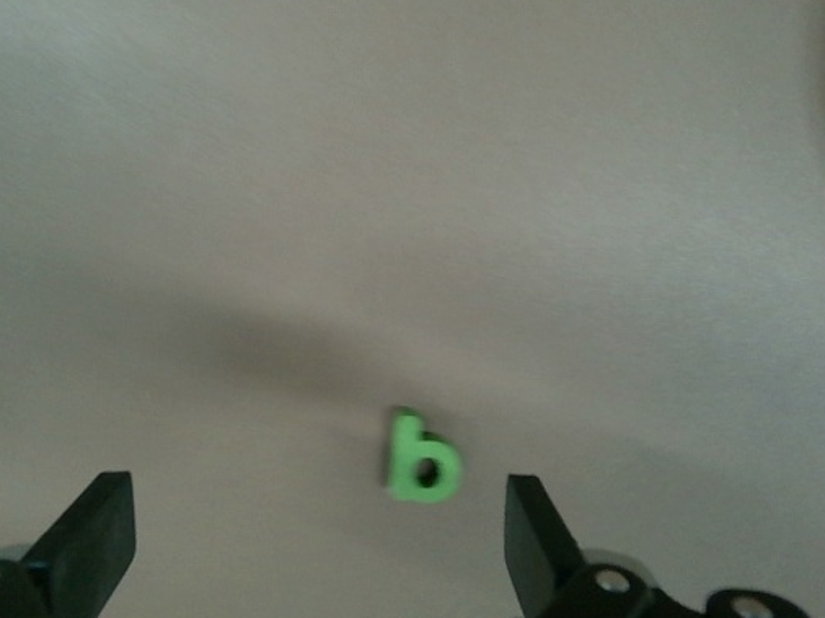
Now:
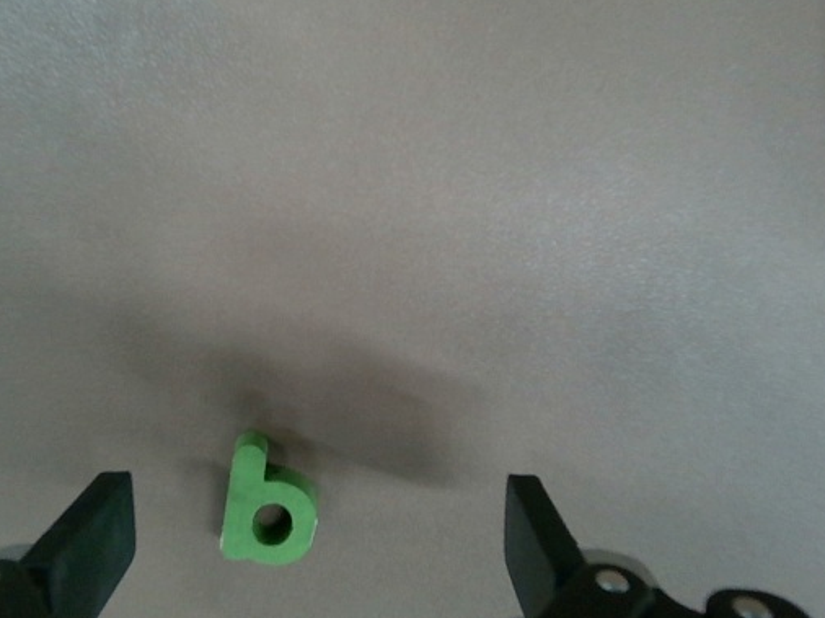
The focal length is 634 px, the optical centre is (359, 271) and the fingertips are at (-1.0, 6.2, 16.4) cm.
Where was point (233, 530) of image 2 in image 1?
[398, 478]
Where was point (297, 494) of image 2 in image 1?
[443, 450]
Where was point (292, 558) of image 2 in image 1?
[444, 497]
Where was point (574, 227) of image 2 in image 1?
[626, 238]
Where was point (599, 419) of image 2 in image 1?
[661, 380]
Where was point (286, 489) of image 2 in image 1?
[434, 447]
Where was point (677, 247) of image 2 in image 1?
[707, 246]
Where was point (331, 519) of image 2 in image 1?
[471, 467]
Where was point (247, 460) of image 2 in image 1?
[405, 427]
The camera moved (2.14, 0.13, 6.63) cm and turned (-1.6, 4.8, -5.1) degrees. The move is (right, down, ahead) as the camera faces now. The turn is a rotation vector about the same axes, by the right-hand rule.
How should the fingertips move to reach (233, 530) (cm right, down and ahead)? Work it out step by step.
Match in image 1: (398, 478)
Lens distortion: small
Without the rotation = (398, 478) rotated by (1.6, -4.8, 5.1) degrees = (327, 459)
Disparity in x = 327 − 233 = 94 px
Pixels from centre = 327 − 359 = -32 px
Depth = (focal length × move right − pixels from centre × move ahead) / disparity = (634 × 2.14 − (-32) × 6.63) / 94 = (1356.76 − (-212.16)) / 94 = 1568.92 / 94 = 16.7 cm
Right of the camera = (x − centre x) × depth / focal length = (233 − 359) × 16.7 / 634 = -3.3 cm
Down from the camera = (y − centre y) × depth / focal length = (530 − 271) × 16.7 / 634 = 6.8 cm
Offset = (right, down, depth) − fingertips = (-3.3, 6.8, 16.7) − (-1.0, 6.2, 16.4) = (-2.3, 0.6, 0.3) cm
Would the fingertips close on that exact spot? maybe
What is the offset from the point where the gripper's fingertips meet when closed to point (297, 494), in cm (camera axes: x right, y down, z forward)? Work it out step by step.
Match in image 1: (443, 450)
Lens distortion: small
Without the rotation = (443, 450) rotated by (1.6, -4.8, 5.1) degrees = (374, 434)
Disparity in x = 374 − 297 = 77 px
Pixels from centre = 374 − 359 = 15 px
Depth = (focal length × move right − pixels from centre × move ahead) / disparity = (634 × 2.14 − 15 × 6.63) / 77 = (1356.76 − 99.45) / 77 = 1257.31 / 77 = 16.3 cm
Right of the camera = (x − centre x) × depth / focal length = (297 − 359) × 16.3 / 634 = -1.6 cm
Down from the camera = (y − centre y) × depth / focal length = (494 − 271) × 16.3 / 634 = 5.7 cm
Offset = (right, down, depth) − fingertips = (-1.6, 5.7, 16.3) − (-1.0, 6.2, 16.4) = (-0.6, -0.5, -0.1) cm
Would the fingertips close on that exact spot? yes
